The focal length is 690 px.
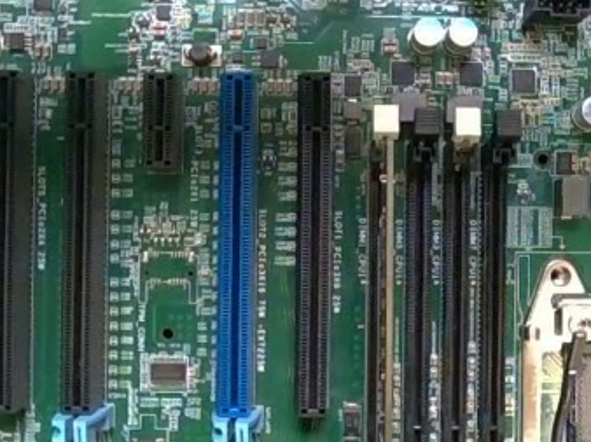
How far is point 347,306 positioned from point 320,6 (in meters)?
0.084

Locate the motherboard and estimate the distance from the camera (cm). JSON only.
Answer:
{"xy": [182, 329], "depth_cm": 19.1}

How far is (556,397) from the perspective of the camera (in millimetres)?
184

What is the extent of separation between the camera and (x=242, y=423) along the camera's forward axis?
17.6 centimetres

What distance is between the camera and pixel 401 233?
0.615 feet

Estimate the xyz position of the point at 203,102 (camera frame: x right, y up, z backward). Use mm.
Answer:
(-25, 33, -192)

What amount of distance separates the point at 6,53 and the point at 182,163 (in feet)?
0.190

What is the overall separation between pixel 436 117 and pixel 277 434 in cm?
9.5

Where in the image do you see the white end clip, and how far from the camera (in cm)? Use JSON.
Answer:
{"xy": [385, 121], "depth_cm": 17.1}

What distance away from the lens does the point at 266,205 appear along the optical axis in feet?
0.625

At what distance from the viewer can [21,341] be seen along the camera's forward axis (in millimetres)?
189

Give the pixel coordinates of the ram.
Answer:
(383, 366)

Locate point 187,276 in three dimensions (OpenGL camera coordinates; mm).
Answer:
(-29, -15, -191)

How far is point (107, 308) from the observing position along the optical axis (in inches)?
7.54

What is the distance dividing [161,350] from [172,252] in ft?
0.089

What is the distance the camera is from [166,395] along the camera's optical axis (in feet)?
0.624

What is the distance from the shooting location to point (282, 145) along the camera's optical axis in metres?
0.191
